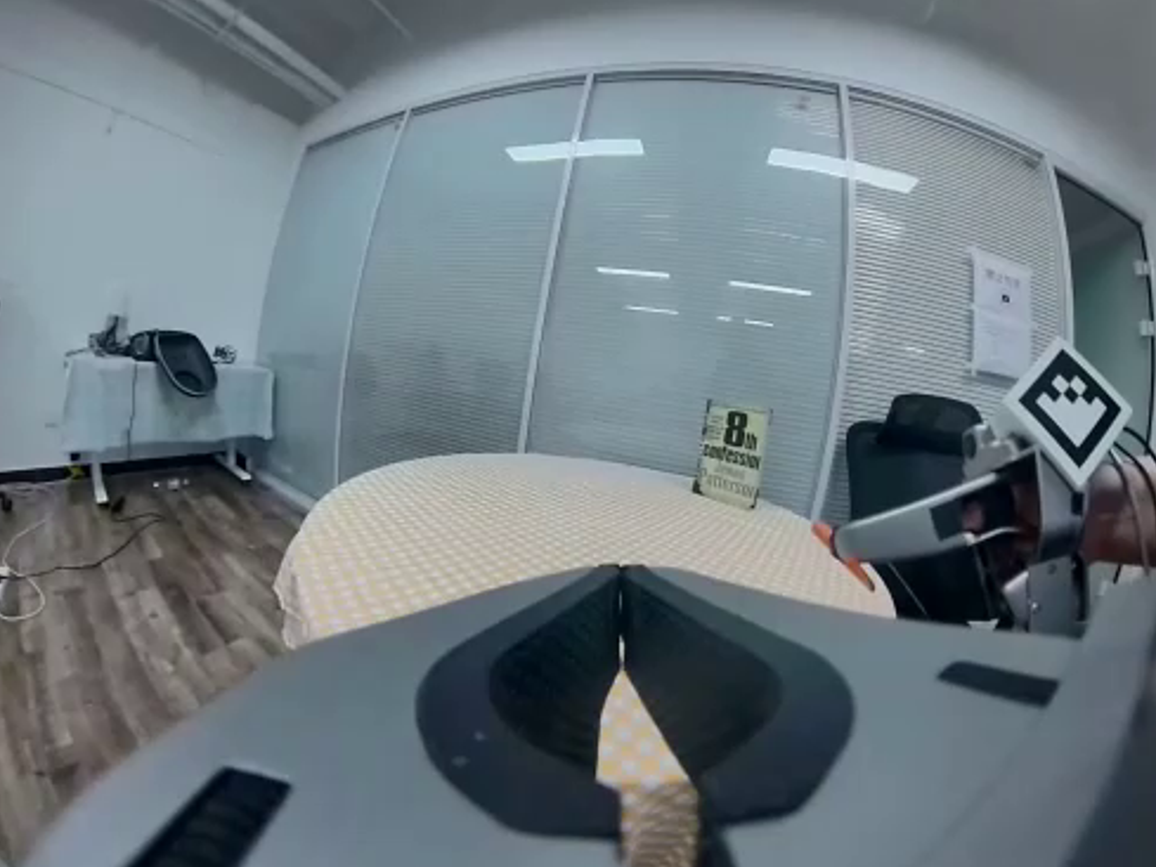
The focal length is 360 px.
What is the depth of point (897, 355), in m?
1.039
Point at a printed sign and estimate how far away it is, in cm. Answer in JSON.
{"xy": [731, 461], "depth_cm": 84.7}
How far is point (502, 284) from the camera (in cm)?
138.8
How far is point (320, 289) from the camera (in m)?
1.676
